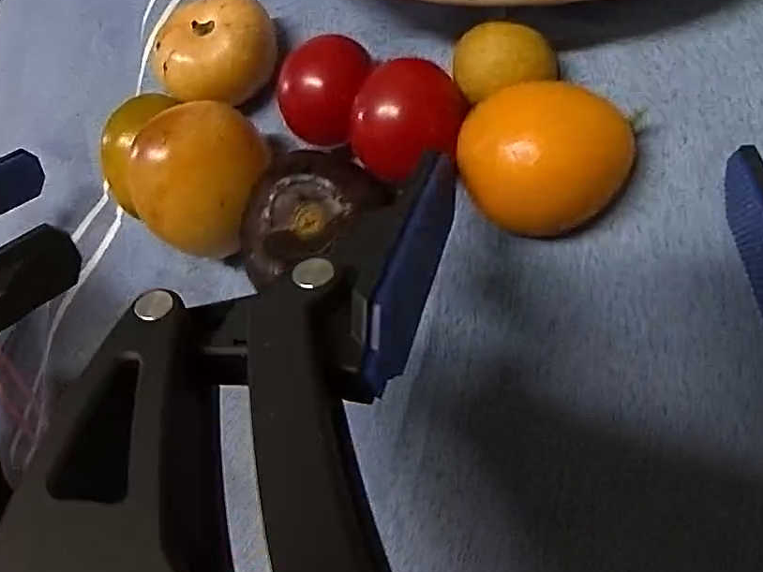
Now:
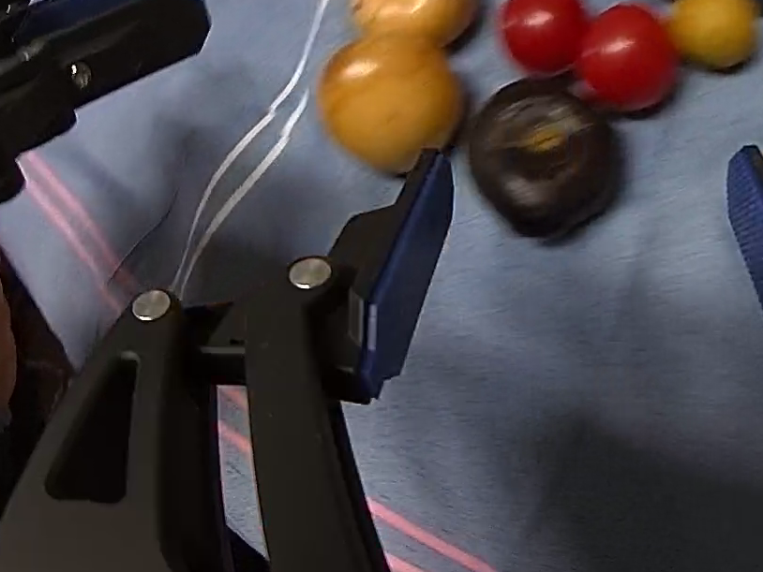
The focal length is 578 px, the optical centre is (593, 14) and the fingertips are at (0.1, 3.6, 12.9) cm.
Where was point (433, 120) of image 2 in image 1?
[225, 190]
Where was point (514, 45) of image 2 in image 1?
[287, 112]
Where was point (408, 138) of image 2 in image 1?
[203, 212]
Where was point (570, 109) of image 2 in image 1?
[334, 185]
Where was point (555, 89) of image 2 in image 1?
[333, 160]
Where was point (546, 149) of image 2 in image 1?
[313, 233]
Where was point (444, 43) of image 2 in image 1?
[238, 102]
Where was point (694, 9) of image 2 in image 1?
[469, 56]
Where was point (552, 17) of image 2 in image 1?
[325, 78]
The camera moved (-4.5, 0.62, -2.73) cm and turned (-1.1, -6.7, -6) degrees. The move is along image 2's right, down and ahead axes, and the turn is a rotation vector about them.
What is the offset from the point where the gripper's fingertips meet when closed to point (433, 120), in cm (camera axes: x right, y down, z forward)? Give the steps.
Match in image 1: (225, 190)
Lens distortion: too large to triangulate
Depth by eye: about 16.6 cm
Right of the camera: about -4.8 cm
Down from the camera: about 3.2 cm
Offset = (right, down, depth) - fingertips = (-4.8, 3.2, 16.6) - (0.1, 3.6, 12.9) = (-4.9, -0.4, 3.7) cm
Between the fingers? no
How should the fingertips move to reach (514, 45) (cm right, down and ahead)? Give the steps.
Match in image 1: (287, 112)
Lens distortion: too large to triangulate
Depth by eye: about 18.0 cm
Right of the camera = (x - centre x) * depth / focal length = (514 - 593) * 18.0 / 578 = -2.5 cm
Down from the camera = (y - centre y) * depth / focal length = (45 - 14) * 18.0 / 578 = 1.0 cm
Offset = (right, down, depth) - fingertips = (-2.5, 1.0, 18.0) - (0.1, 3.6, 12.9) = (-2.6, -2.6, 5.1) cm
Between the fingers? no
